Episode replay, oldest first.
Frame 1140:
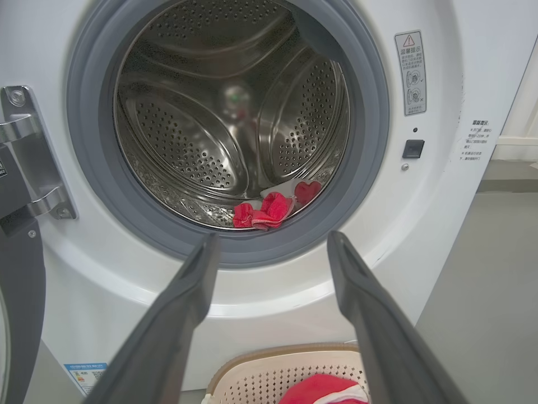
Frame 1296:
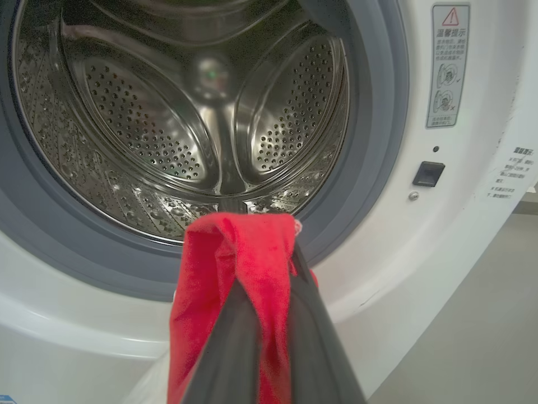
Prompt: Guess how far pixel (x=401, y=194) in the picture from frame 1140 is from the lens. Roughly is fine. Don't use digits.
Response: Thirty-four centimetres.

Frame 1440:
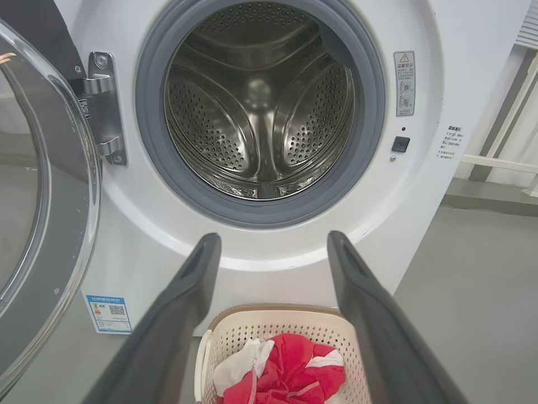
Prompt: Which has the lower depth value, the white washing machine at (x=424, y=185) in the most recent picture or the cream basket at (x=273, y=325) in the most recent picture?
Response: The white washing machine.

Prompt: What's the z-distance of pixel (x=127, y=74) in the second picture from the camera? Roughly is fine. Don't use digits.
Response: Forty-two centimetres.

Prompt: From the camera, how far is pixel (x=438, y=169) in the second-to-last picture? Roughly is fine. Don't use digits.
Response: Twenty-three centimetres.

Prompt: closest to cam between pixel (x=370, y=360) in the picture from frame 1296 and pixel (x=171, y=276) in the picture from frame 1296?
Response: Pixel (x=171, y=276) in the picture from frame 1296.

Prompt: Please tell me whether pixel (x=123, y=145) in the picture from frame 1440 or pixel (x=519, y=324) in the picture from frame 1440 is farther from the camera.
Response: Pixel (x=519, y=324) in the picture from frame 1440.

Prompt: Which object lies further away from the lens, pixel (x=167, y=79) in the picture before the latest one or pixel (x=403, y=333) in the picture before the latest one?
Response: Pixel (x=167, y=79) in the picture before the latest one.

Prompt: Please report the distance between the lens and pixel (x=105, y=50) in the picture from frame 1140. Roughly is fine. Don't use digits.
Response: Twenty-three centimetres.

